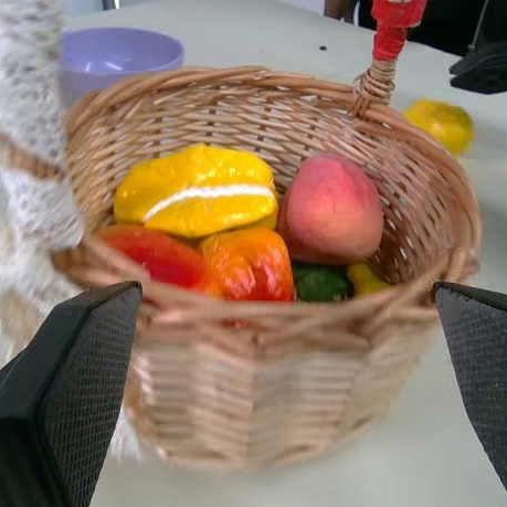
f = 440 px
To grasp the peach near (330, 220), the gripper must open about 55 mm.
